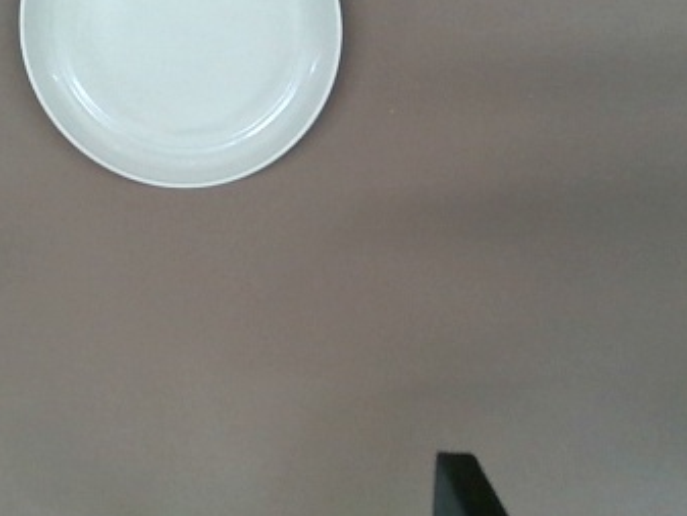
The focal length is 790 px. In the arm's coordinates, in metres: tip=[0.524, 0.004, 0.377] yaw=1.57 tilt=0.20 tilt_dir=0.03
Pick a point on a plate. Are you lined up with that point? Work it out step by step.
Plate: at (182, 17)
Going straight down, the gripper lands at: (235, 96)
Gap right in the picture ≈ -0.033 m
Gap up in the picture ≈ 0.052 m
Picture right, in the arm's axes = (cos(yaw), sin(yaw)) = (cos(1.57), sin(1.57)) = (0.001, 1.000)
Picture up, in the arm's axes = (-sin(yaw), cos(yaw)) = (-1.000, 0.001)
Move = gap right × picture right + gap up × picture up = -0.033 × (0.001, 1.000) + 0.052 × (-1.000, 0.001) = (-0.052, -0.033) m
Goal = tip + move = (0.524, 0.004) + (-0.052, -0.033) = (0.472, -0.029) m
Distance to move = √((-0.052)² + (-0.033)²) = 0.062 m
Lined up (within 0.02 m)? 0.062 ≥ 0.02, so no
